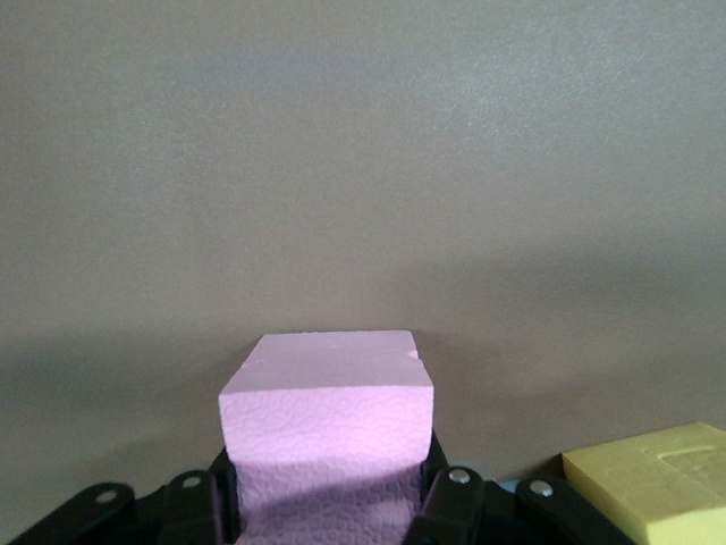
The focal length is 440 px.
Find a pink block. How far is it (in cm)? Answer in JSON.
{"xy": [326, 411], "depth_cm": 11.6}
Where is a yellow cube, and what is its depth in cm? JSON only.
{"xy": [656, 483], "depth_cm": 15.9}
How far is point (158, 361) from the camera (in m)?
0.183
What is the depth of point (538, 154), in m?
0.176
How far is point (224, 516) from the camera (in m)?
0.118
